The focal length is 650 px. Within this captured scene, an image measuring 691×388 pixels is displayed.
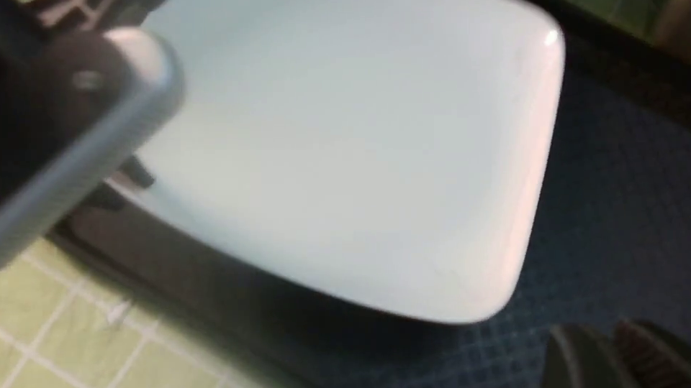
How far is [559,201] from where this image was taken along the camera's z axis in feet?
1.31

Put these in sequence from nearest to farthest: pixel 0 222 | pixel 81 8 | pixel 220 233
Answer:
pixel 0 222
pixel 81 8
pixel 220 233

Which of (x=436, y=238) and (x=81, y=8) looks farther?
(x=436, y=238)

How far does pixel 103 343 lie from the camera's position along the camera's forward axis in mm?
354

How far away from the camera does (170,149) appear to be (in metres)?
0.36

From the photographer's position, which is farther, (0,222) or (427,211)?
(427,211)

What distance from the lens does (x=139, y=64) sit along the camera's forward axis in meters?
0.18

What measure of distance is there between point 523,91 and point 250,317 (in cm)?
20.4

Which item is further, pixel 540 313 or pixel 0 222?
pixel 540 313

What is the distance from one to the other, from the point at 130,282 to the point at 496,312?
20.5 cm

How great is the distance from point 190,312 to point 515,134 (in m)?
0.21

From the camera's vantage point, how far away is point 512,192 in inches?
14.80

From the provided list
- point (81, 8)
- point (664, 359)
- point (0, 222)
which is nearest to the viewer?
point (664, 359)

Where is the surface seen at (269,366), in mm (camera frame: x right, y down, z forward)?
(-41, 93, 352)

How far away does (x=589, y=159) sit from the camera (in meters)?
0.41

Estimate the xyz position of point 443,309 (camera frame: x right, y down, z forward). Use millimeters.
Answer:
(54, 64, 360)

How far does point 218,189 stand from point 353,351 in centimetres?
11.5

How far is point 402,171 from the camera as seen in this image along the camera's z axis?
1.231 feet

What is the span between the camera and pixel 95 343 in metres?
0.35

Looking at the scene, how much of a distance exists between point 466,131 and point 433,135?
0.064ft

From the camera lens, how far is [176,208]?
34.2 centimetres

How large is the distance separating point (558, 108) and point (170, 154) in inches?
9.64

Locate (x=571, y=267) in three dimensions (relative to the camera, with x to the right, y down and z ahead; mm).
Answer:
(134, 44, 384)
